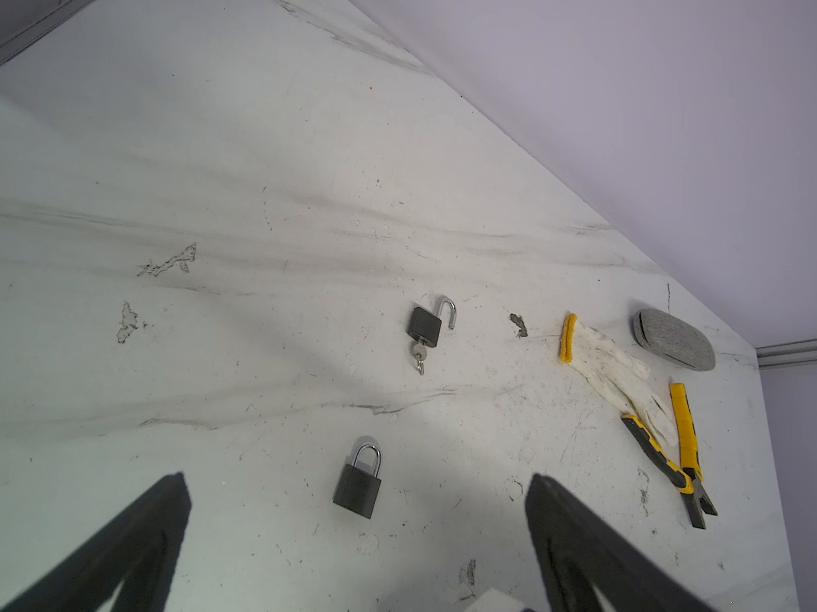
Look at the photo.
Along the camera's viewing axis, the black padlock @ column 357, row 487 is 10.7 inches out.
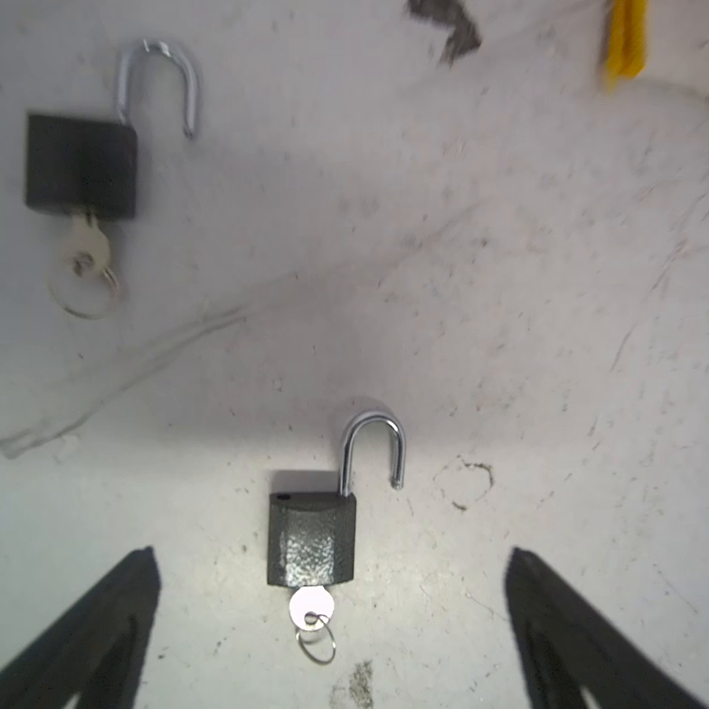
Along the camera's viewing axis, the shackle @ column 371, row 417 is 6.1 inches out.
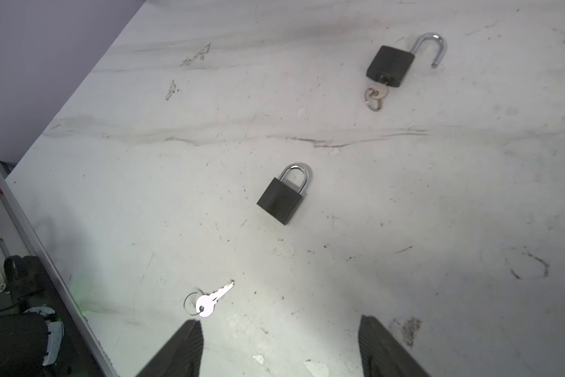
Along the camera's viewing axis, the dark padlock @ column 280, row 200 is 8.0 inches out.
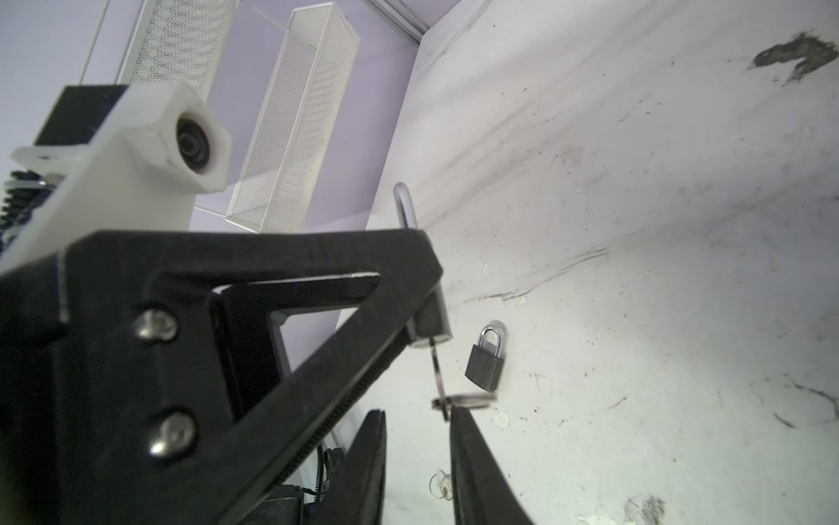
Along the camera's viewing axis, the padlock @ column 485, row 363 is 10.2 inches out.
